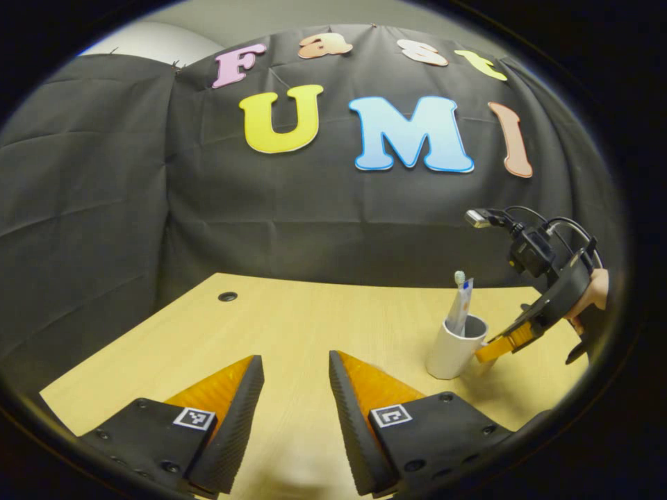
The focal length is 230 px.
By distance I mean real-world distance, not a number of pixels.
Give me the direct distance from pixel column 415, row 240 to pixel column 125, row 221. ~46.3 inches
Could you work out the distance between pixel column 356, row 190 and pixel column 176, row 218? Approximately 35.1 inches.
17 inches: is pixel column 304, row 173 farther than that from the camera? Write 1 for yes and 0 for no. 1
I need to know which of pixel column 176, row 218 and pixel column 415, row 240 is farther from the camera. Pixel column 176, row 218, by depth.
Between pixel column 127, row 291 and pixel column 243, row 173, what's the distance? The distance is about 31.3 inches.
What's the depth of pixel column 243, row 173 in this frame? About 32.3 inches.
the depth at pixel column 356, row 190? The camera is 30.2 inches from pixel column 356, row 190.
